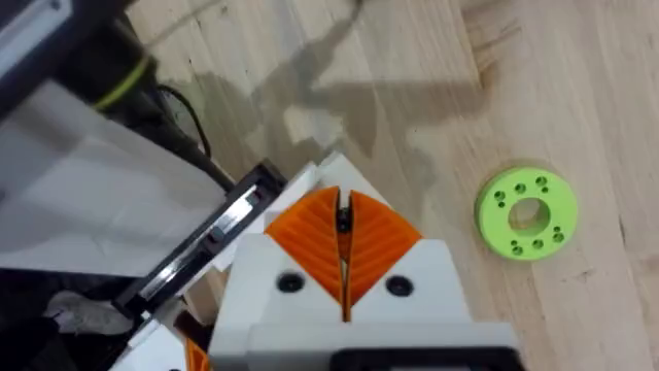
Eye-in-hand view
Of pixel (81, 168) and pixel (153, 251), pixel (81, 168) is higher.
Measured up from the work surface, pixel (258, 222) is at 18.6 centimeters.
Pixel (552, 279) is 0.0 centimeters above the work surface.
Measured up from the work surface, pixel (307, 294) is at 26.7 centimeters.
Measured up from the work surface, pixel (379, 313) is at 27.3 centimeters.
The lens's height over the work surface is 36.2 centimeters.
